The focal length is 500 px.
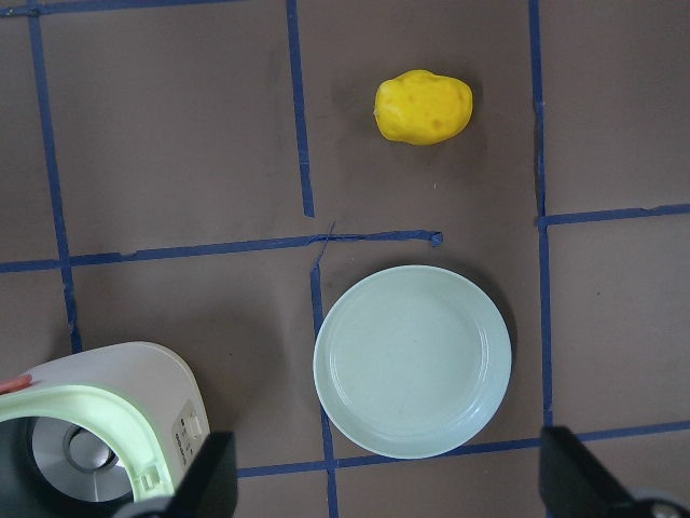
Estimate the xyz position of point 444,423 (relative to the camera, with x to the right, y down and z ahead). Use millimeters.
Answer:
(107, 181, 552)

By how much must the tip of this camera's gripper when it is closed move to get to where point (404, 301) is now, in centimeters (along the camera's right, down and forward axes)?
(5.0, -1.2, 37.7)

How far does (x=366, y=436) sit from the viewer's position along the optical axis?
21.54 inches

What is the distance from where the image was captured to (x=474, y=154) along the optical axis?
20.92 inches

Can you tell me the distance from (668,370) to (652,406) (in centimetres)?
4.5

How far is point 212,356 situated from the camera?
542 mm

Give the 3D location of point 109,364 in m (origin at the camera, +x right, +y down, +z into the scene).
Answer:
(-0.207, 0.092, 0.437)

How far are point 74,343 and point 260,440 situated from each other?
22.4 centimetres

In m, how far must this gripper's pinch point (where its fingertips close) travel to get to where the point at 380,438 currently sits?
0.414

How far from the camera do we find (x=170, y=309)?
53.4 centimetres

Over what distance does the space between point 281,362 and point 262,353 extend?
2.3cm

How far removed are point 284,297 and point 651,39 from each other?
18.75 inches

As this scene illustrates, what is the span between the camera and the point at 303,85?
515 millimetres

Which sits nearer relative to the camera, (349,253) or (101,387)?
(101,387)

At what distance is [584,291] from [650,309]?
0.080 metres

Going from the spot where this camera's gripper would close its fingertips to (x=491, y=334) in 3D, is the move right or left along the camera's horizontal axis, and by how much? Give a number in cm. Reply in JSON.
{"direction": "right", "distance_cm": 14.4}

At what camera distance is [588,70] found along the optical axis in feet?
1.730

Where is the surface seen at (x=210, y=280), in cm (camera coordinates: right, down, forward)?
(-14.5, 2.2, 53.3)

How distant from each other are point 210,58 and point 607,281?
485 mm

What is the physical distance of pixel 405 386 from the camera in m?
0.549

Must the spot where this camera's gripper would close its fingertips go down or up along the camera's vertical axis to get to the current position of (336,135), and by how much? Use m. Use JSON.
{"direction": "up", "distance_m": 0.186}

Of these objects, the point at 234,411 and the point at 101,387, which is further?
the point at 234,411

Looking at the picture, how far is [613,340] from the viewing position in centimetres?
56.1

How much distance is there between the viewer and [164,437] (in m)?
0.396

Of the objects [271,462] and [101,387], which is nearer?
[101,387]
